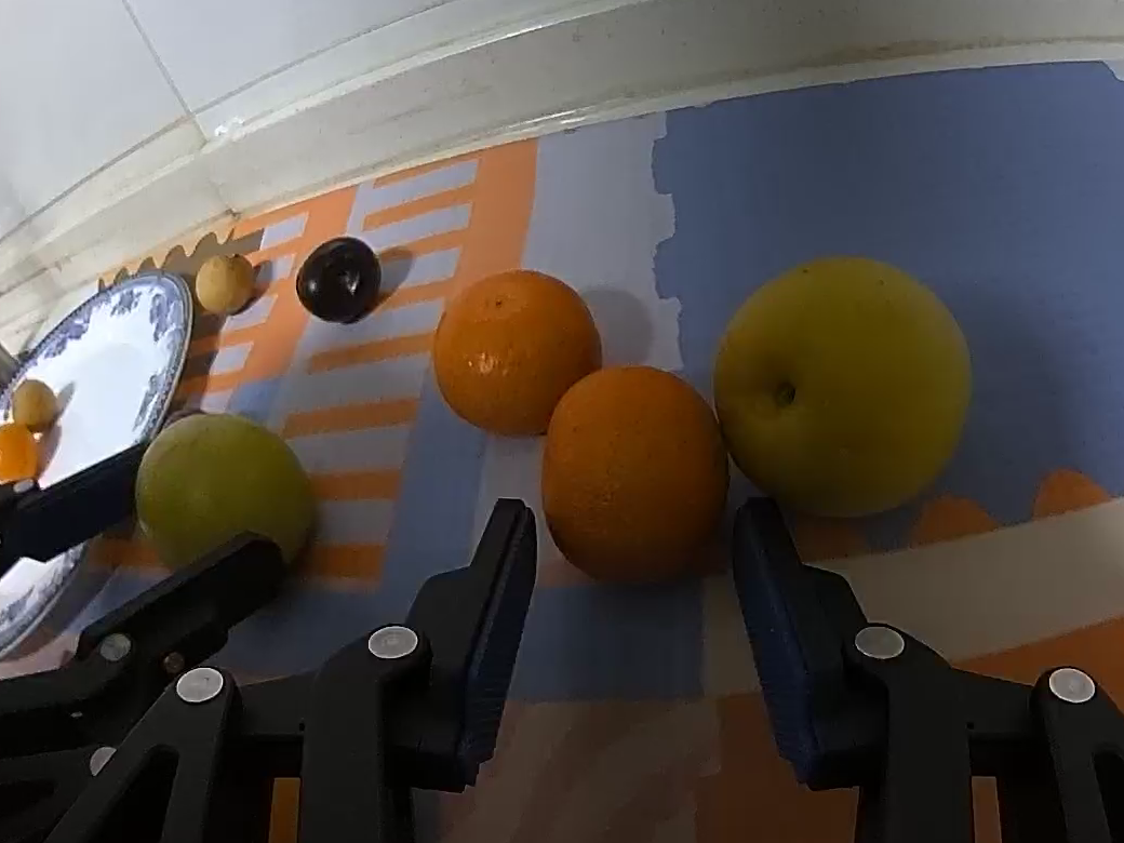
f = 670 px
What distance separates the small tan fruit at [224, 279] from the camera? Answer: ~232 mm
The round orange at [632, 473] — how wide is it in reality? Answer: ~33 mm
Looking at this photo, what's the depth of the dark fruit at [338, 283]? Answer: ~204 mm
